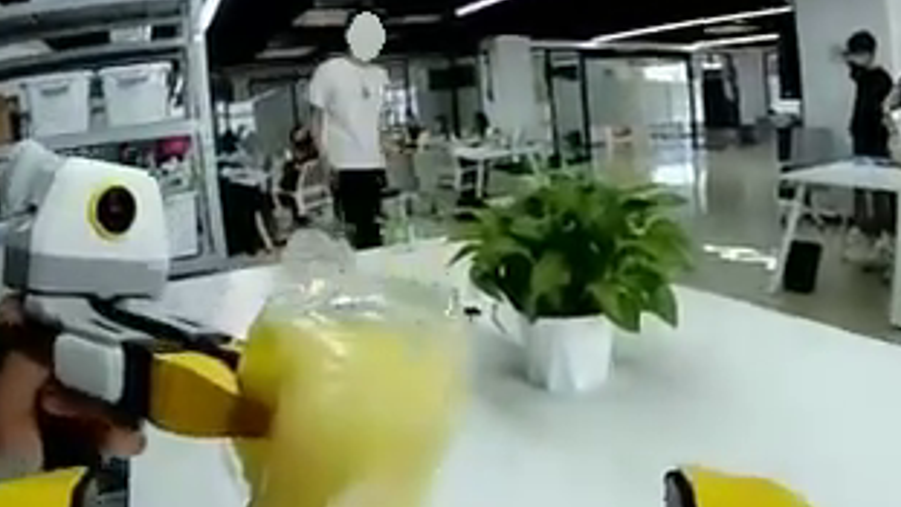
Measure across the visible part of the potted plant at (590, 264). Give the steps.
True span ~ 25.0 cm
Edges: (539, 179), (629, 328)
Span in the image = sqrt((629 - 539)**2 + (328 - 179)**2) = 174 px
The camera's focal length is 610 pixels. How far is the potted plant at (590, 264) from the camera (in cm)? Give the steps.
Distance from the camera = focal length * true span / span in the image = 610 * 25.0 / 174 = 87.6 cm
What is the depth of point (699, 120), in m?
5.668
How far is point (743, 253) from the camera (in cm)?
424.3
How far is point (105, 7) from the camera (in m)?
2.253
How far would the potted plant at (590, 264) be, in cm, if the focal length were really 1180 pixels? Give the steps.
Distance from the camera = focal length * true span / span in the image = 1180 * 25.0 / 174 = 169.5 cm
